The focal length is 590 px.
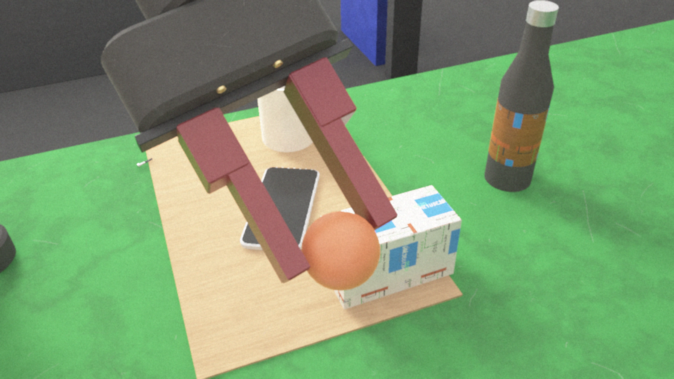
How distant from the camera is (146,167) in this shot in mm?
802

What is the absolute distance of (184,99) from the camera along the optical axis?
11.69 inches

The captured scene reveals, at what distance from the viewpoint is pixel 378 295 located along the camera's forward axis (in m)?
0.610

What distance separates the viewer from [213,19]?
0.308 metres

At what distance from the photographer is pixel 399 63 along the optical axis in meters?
2.449

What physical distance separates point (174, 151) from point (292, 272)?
1.880ft

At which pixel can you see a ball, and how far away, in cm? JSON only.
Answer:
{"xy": [341, 250], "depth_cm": 29.8}

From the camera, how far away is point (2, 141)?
2.196 meters

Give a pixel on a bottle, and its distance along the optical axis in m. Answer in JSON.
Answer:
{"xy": [523, 104], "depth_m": 0.670}

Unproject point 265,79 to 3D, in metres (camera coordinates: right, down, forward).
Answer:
(-0.039, -0.061, 0.325)

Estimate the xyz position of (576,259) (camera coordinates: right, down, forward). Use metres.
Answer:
(0.267, 0.077, 0.656)

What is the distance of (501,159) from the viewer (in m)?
0.726

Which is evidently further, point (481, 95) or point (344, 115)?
point (481, 95)

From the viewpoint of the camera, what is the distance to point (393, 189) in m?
0.756

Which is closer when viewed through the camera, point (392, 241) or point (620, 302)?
point (392, 241)

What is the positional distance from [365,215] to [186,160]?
0.535 metres

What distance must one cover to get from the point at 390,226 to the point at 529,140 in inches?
9.12

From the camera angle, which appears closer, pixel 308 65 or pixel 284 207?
pixel 308 65

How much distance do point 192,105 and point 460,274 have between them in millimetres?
417
